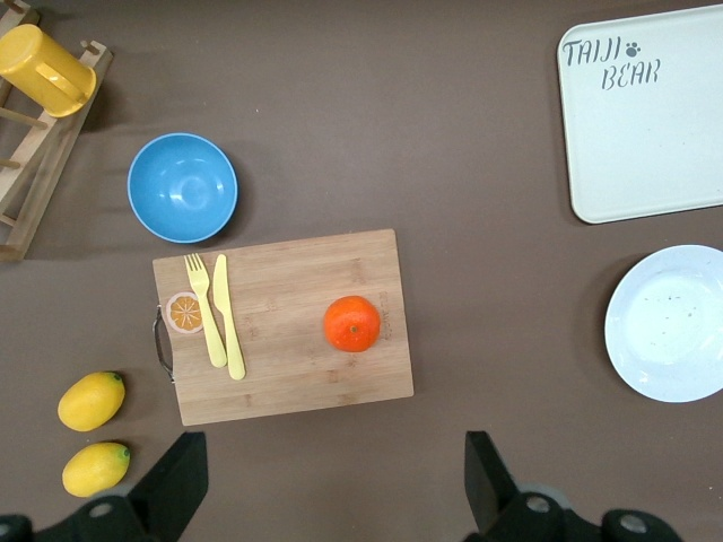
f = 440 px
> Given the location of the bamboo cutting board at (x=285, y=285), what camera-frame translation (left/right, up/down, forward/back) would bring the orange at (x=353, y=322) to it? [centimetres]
9.3 cm left, then 4.5 cm up, then 5.0 cm forward.
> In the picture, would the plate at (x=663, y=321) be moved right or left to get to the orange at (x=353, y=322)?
Left.
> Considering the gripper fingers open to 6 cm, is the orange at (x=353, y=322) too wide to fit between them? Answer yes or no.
Yes.
